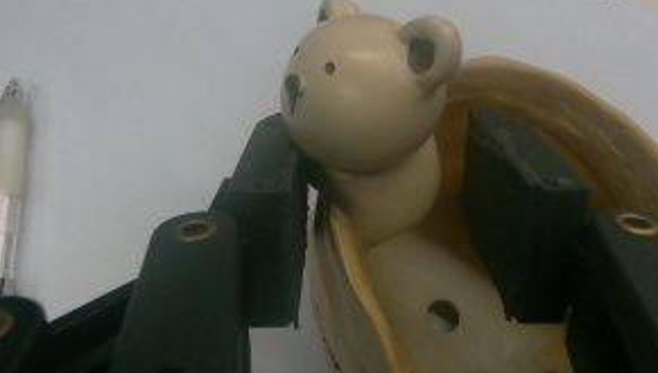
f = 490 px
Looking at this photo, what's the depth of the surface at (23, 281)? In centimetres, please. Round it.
16 cm
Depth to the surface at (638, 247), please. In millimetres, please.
64 mm
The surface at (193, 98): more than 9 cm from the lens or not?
yep
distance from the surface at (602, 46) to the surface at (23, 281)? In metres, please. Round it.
0.24 m
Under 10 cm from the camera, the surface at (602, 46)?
nope
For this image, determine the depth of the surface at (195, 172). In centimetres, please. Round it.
18 cm
